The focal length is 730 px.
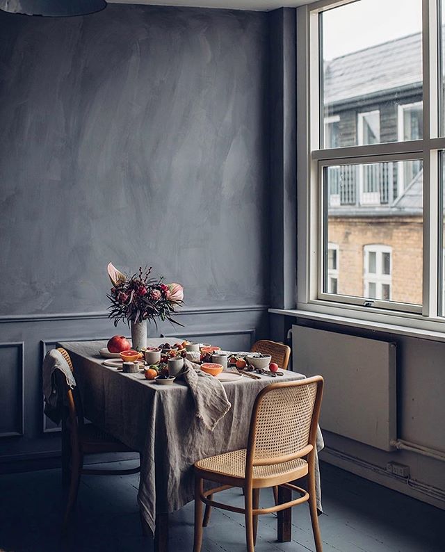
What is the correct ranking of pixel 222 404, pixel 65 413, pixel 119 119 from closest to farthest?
pixel 222 404, pixel 65 413, pixel 119 119

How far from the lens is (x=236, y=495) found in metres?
4.19

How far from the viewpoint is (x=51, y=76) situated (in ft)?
15.5

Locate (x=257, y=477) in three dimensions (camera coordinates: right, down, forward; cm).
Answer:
(15, 86, 312)

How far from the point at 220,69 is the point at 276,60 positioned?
1.36 feet

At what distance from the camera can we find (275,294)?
5.28m

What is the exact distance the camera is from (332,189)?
198 inches

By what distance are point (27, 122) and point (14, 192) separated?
1.49ft

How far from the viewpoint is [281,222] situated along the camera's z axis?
5.22m

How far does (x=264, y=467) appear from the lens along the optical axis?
3258 mm

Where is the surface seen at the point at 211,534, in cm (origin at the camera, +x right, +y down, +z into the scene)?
(-6, 129, 365)

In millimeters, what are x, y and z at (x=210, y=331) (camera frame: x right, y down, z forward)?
(-86, 395, 5156)

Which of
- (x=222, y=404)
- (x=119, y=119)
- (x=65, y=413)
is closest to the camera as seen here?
(x=222, y=404)

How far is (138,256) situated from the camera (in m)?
4.98

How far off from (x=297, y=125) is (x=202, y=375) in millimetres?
2425

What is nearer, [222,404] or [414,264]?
[222,404]

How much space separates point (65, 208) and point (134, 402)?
1.82 m

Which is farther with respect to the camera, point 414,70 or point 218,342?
point 218,342

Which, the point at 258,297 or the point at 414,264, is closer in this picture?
the point at 414,264

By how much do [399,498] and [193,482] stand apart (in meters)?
1.51

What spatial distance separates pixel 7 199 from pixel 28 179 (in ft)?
0.60

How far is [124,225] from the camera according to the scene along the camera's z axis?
4.93 meters

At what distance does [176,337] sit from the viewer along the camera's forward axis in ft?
16.6
